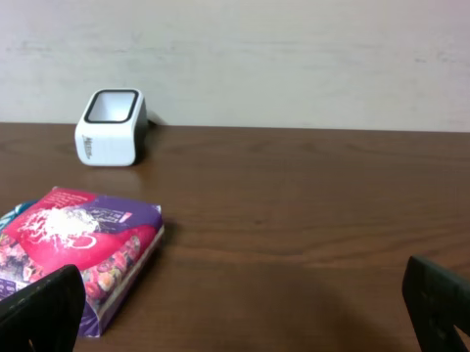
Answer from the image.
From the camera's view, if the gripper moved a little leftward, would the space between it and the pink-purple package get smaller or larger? Smaller.
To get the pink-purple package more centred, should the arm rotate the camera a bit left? Yes.
